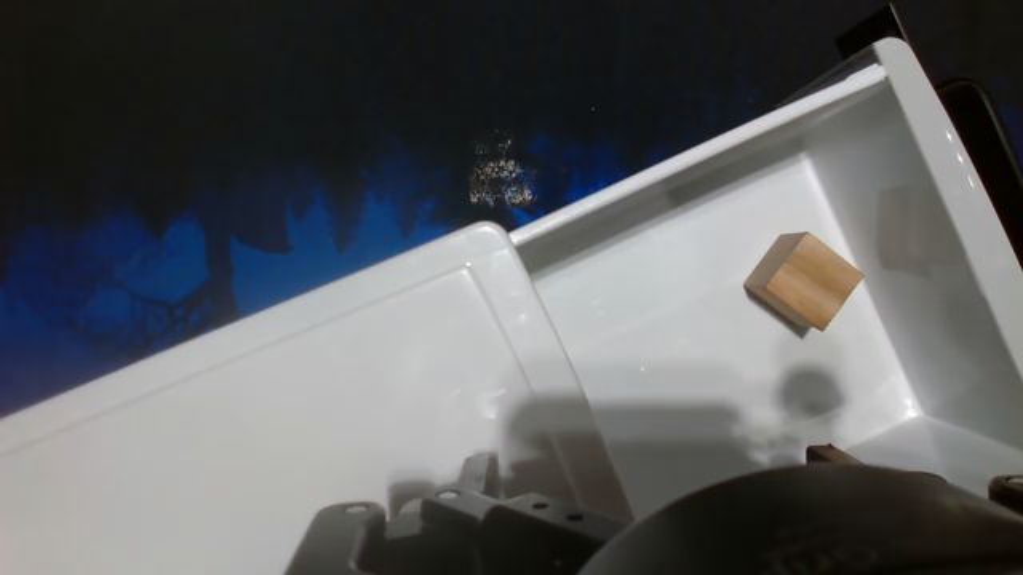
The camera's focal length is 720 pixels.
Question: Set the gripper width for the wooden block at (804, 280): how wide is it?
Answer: 3.8 cm

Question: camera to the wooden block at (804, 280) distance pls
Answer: 29.6 cm

